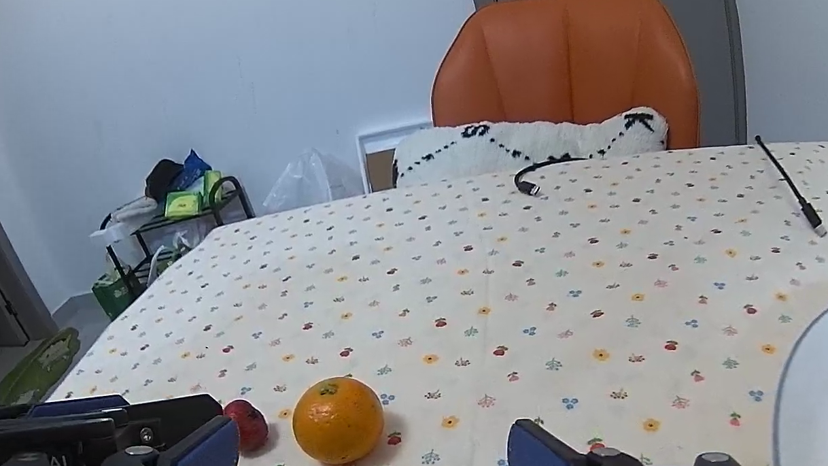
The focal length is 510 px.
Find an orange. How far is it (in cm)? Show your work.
Location: (337, 420)
Edges: (292, 425), (383, 417)
Size in pixels = √((383 − 292)² + (425 − 417)²) = 91 px
Real size ≈ 4.0 cm
Depth = focal length × real size / size in pixels = 510 × 4.0 / 91 = 22.4 cm
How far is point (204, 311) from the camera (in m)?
0.392
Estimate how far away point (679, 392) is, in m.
0.194
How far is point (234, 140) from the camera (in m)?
1.813
